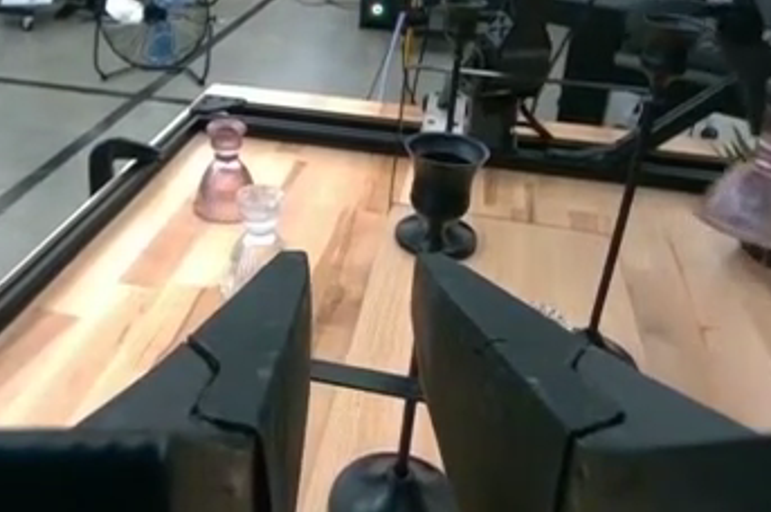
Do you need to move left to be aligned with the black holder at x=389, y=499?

no

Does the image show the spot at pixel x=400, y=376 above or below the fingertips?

below

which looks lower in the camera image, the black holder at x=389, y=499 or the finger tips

the black holder at x=389, y=499

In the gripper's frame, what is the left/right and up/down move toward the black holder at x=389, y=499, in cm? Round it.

right: 3; down: 23

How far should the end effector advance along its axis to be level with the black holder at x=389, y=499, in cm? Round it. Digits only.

18

